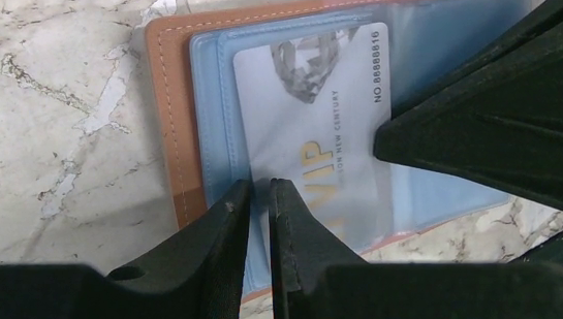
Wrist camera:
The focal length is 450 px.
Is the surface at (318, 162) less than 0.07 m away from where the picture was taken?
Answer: Nope
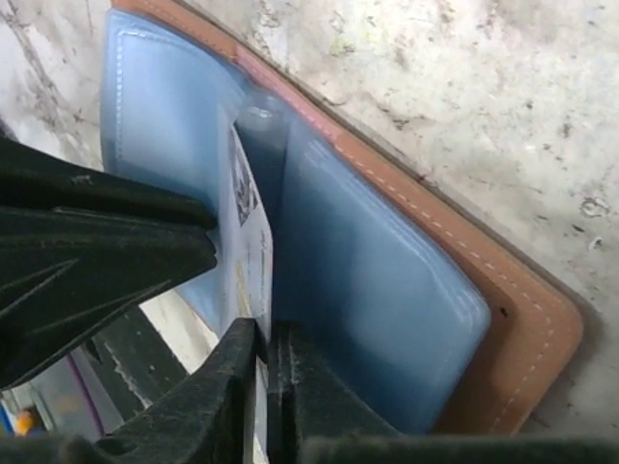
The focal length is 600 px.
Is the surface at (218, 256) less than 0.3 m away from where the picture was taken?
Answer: Yep
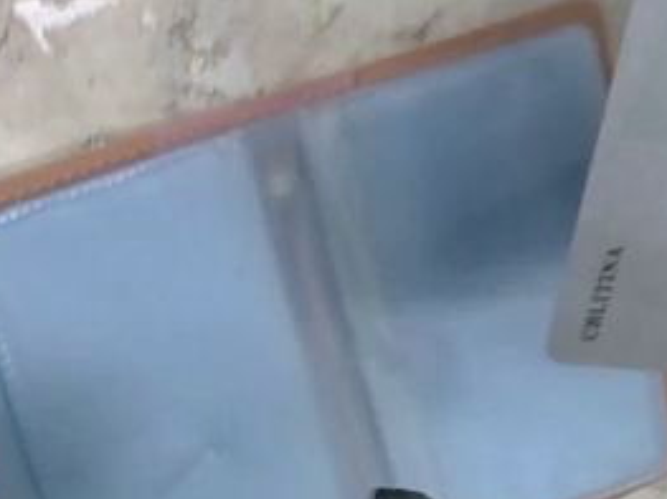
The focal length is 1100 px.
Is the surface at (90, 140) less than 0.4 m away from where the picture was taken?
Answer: Yep
